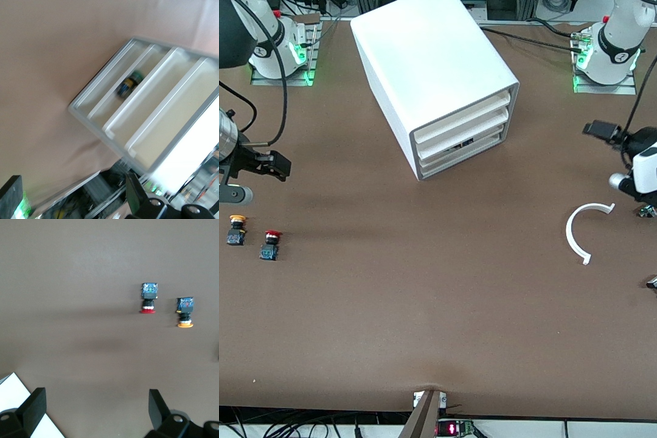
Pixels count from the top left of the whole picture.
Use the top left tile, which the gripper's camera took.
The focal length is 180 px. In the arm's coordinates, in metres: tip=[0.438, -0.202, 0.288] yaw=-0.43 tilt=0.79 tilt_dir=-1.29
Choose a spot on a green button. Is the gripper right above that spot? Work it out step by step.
Green button: at (130, 84)
Spot straight below the gripper: (0, 69)
Gap right in the image ~ 0.264 m
Gap up in the image ~ -0.069 m
Image right, in the arm's axes = (cos(yaw), sin(yaw)) = (cos(-0.43), sin(-0.43)) = (0.909, -0.417)
Image up, in the arm's axes = (-sin(yaw), cos(yaw)) = (0.417, 0.909)
Move = gap right * image right + gap up * image up = 0.264 * (0.909, -0.417) + (-0.069) * (0.417, 0.909) = (0.211, -0.173) m
Goal = tip + move = (0.438, -0.202) + (0.211, -0.173) = (0.649, -0.375) m
Distance to move = sqrt(0.211**2 + (-0.173)**2) = 0.273 m
Lined up (within 0.02 m)? 0.273 >= 0.02, so no
